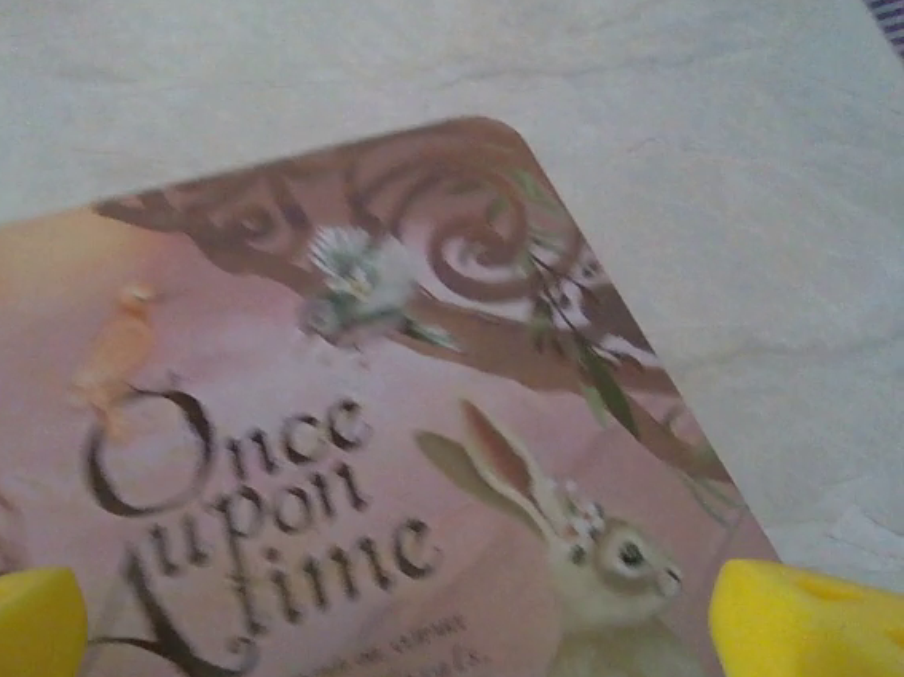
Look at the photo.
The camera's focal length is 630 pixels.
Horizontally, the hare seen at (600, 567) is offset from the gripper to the right.
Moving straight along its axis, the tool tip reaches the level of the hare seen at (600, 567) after 0.021 m.
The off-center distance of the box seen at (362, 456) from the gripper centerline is 0.006 m left.
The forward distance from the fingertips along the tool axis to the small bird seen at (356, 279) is 0.071 m.
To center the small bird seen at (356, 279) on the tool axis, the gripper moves 0.009 m left and 0.025 m up.
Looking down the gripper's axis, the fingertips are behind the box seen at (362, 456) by 0.037 m.
